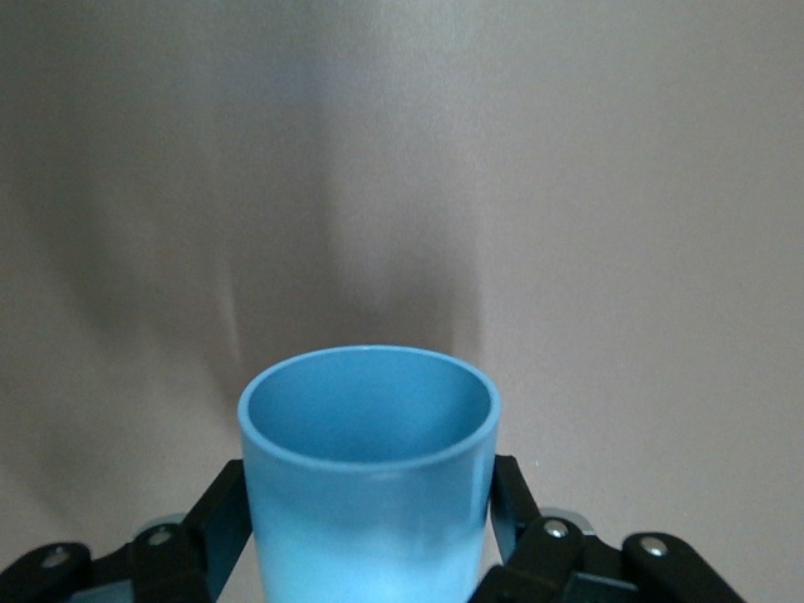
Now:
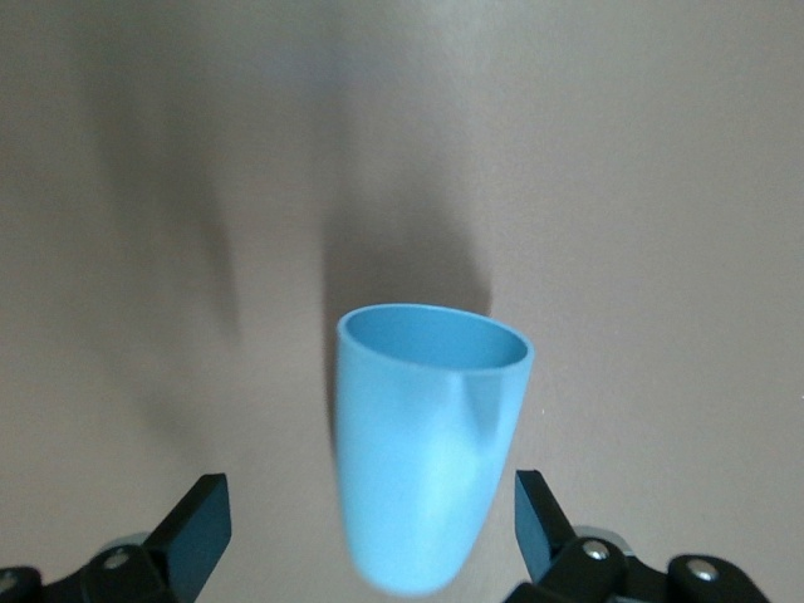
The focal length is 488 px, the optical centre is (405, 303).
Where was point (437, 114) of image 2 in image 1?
[415, 103]
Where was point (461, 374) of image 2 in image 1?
moved
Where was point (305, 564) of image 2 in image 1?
out of view
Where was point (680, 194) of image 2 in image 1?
[691, 206]
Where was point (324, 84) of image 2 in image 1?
[277, 60]
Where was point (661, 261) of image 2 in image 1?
[670, 284]
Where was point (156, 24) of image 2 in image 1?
out of view
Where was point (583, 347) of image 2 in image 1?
[583, 383]
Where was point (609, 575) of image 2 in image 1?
on the gripper
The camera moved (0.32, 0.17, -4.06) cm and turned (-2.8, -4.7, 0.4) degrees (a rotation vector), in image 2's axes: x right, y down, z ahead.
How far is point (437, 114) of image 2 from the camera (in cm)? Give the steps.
Same point in image 1: (415, 103)
Lens distortion: small
Corrected for the turn = (415, 103) rotated by (2.8, 4.7, -0.4) degrees = (454, 73)
Disparity in y = 73 - 114 = -41 px
Pixels from centre = 73 - 303 = -230 px
Depth = (focal length · move down - pixels from centre · move ahead) / disparity = (488 · 0.17 - (-230) · (-4.06)) / (-41) = (82.96 - 933.8) / (-41) = -850.84 / (-41) = 20.8 cm
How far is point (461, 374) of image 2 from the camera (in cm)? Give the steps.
Same point in image 1: it moved, so can't triangulate
Depth by eye ≈ 15.1 cm
